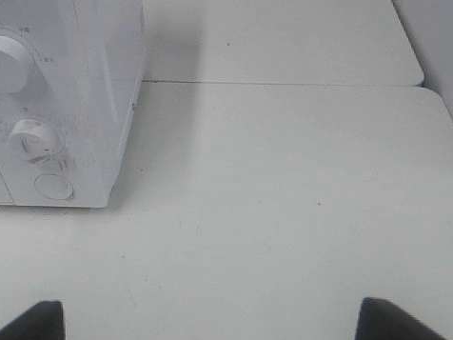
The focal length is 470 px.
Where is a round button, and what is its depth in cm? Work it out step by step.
Position in the image: (52, 186)
Edges: (35, 187), (72, 187)
Size in pixels = 72 - 35 = 37 px
True size ≈ 3.5 cm
Depth = focal length · true size / size in pixels = 470 · 3.5 / 37 = 44.5 cm
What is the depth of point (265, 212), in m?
0.491
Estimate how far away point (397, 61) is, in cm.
68.3
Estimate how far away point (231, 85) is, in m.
0.646
